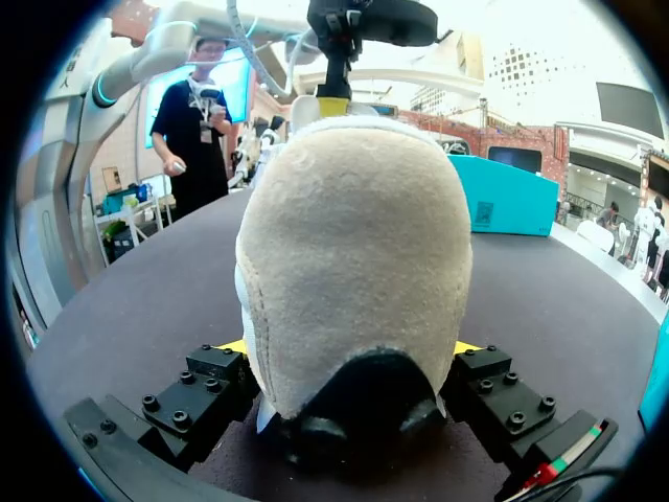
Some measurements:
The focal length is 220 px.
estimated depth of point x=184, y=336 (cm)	12.6
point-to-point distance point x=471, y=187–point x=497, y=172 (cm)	6.7
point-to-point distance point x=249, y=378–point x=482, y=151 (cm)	712.4
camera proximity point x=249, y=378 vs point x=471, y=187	point x=249, y=378
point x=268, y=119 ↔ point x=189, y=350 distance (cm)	661.8
